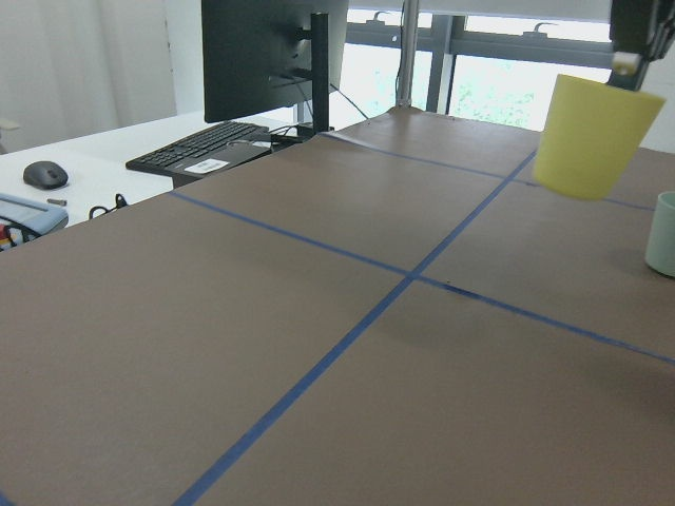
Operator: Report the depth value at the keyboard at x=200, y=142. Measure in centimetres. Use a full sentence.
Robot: From the lens, the keyboard at x=200, y=142 is about 121.3 centimetres away.
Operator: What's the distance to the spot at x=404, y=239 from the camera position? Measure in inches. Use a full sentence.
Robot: In this image, the depth of the spot at x=404, y=239 is roughly 24.4 inches.
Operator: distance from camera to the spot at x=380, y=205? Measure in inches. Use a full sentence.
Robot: The depth of the spot at x=380, y=205 is 28.2 inches.
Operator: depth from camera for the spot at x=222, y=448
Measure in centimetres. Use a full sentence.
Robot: From where the picture was taken, the spot at x=222, y=448 is about 33.3 centimetres away.
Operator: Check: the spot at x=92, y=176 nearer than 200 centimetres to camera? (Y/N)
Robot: Y
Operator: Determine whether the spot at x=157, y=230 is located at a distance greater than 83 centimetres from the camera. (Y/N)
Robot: N
